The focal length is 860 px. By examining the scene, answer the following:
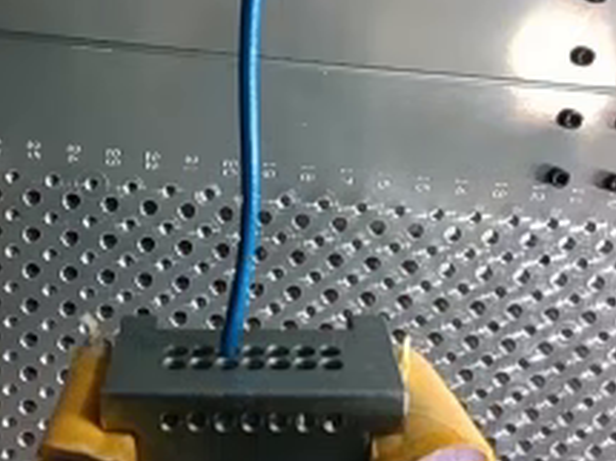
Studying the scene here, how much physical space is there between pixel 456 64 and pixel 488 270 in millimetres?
111

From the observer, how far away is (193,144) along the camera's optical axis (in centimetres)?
43.5

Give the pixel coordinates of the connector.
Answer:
(253,376)

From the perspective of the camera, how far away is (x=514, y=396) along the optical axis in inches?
19.34

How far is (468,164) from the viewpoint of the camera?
44.9cm

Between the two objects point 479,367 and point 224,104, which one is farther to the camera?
point 479,367

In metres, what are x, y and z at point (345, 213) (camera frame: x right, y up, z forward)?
(0.019, 0.009, 0.452)

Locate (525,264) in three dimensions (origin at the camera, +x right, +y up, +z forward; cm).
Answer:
(11.5, -1.8, 46.8)

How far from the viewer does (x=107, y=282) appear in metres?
0.453

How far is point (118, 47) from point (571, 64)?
0.223m

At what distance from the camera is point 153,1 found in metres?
0.414

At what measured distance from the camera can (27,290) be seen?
17.66 inches

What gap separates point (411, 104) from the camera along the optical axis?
43.9 cm

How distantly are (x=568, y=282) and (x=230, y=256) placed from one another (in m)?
0.181

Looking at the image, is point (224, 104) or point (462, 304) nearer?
point (224, 104)

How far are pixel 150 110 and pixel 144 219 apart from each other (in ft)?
0.186

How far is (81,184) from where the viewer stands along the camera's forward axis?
43.6cm

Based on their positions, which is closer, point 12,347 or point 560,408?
point 12,347
